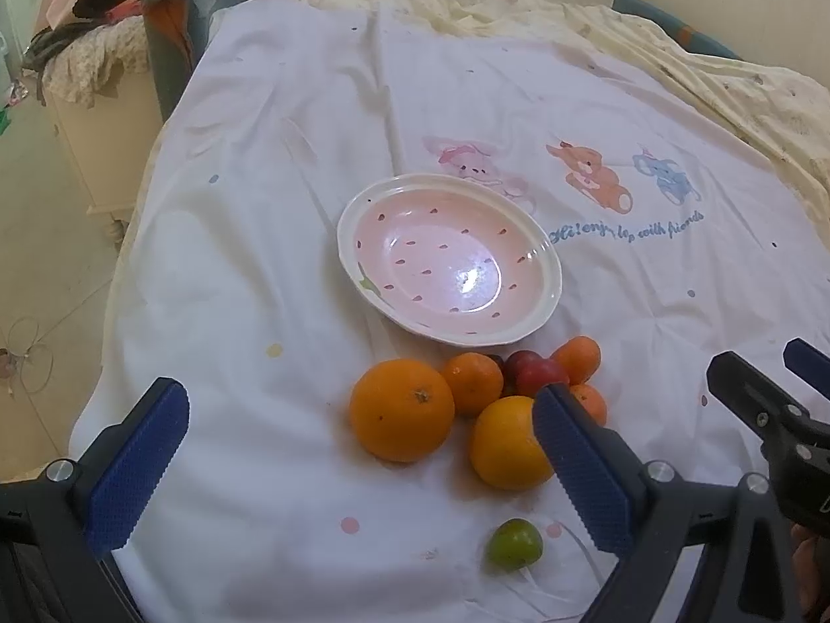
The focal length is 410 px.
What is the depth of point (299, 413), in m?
0.24
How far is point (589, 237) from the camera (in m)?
0.37
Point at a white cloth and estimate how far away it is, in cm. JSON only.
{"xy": [303, 103], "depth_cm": 50.7}
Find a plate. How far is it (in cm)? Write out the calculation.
Position in the image: (454, 262)
Edge pixels: (339, 223), (560, 296)
Size in the image = sqrt((560 - 339)^2 + (296 - 223)^2) = 233 px
Physical size ≈ 19.9 cm
Distance = focal length * physical size / size in the image = 410 * 19.9 / 233 = 35.0 cm
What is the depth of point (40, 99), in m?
0.58
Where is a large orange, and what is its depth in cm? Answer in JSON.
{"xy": [402, 411], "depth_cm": 21.5}
